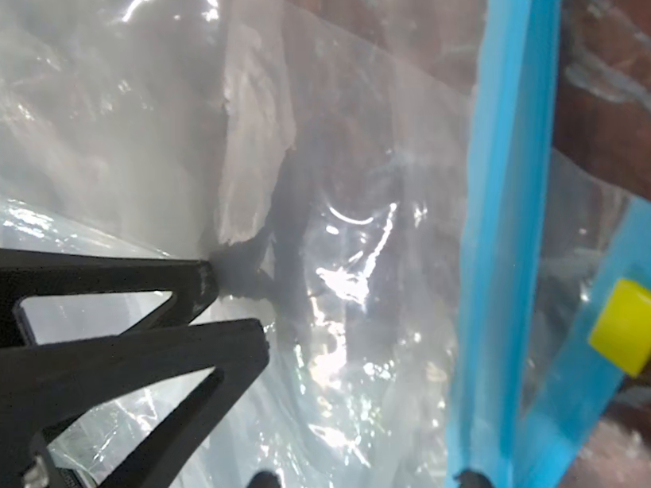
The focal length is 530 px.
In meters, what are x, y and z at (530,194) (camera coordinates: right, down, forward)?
(0.040, -0.009, 0.101)

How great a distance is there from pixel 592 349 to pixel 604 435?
0.057ft

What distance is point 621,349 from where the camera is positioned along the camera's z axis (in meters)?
0.092

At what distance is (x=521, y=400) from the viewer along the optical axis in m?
0.115

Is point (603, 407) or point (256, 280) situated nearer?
point (603, 407)

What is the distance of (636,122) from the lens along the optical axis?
0.086 m

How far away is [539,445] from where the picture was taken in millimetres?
115

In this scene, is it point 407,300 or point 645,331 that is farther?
point 407,300

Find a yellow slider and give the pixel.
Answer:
(629, 327)

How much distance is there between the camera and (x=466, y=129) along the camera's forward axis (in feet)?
0.365

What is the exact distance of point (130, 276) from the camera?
188 mm

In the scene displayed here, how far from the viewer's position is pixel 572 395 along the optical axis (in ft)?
0.351

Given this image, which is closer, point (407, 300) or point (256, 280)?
point (407, 300)

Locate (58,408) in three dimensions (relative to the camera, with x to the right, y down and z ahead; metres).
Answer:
(-0.059, 0.033, 0.128)

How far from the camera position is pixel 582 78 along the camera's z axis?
3.57 inches

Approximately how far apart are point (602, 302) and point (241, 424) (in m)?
0.155

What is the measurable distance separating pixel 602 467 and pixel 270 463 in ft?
0.417

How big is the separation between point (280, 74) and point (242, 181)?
40 mm
